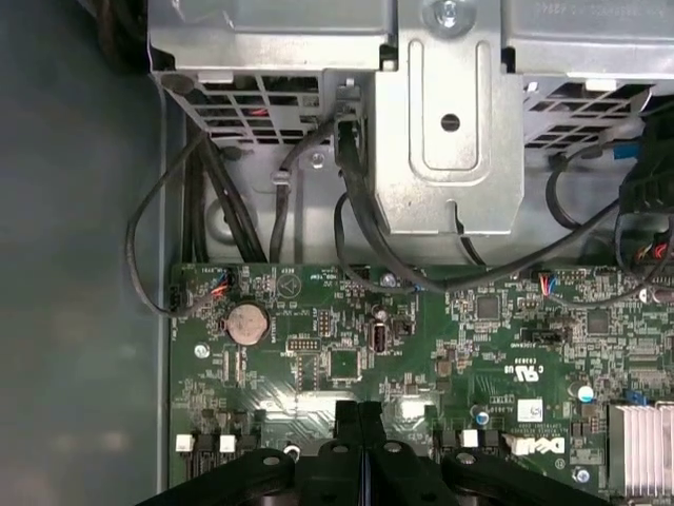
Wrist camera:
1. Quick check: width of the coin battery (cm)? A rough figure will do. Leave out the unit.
2
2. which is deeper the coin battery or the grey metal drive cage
coin battery
